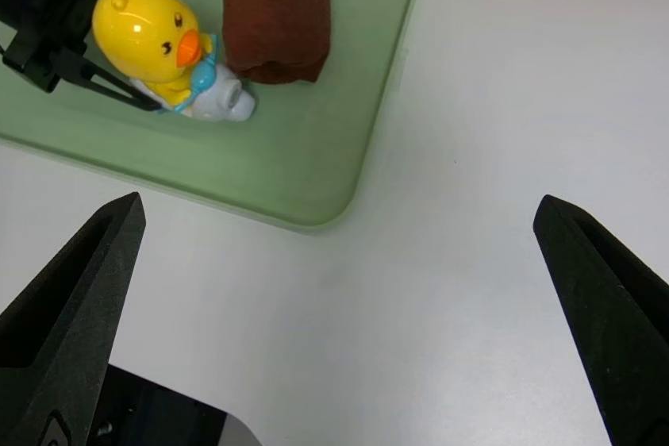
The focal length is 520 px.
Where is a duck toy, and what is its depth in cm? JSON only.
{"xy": [152, 42], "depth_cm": 29.5}
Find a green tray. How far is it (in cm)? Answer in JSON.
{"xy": [273, 165], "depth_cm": 37.7}
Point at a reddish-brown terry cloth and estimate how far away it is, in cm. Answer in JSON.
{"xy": [276, 22], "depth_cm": 32.3}
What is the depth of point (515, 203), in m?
0.33
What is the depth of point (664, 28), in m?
0.32
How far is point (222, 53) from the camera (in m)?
0.37
